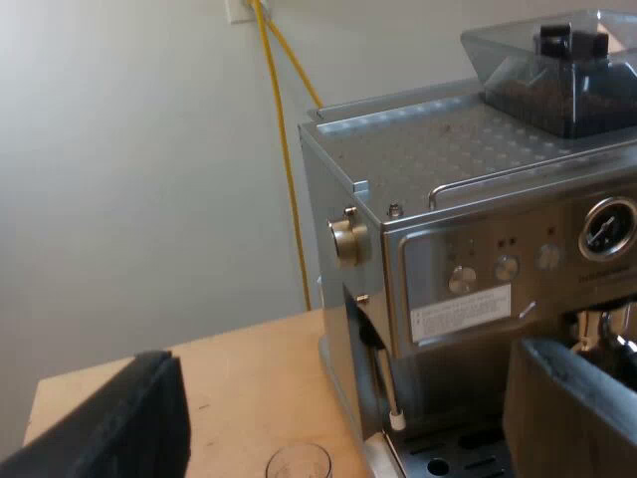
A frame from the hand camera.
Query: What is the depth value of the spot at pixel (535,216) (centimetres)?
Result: 36.5 cm
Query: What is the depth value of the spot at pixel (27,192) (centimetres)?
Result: 111.0 cm
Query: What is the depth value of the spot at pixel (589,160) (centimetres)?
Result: 38.1 cm
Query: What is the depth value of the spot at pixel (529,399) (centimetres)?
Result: 10.7 cm
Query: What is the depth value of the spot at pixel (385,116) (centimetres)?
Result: 53.1 cm
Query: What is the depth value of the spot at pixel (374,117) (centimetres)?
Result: 52.9 cm
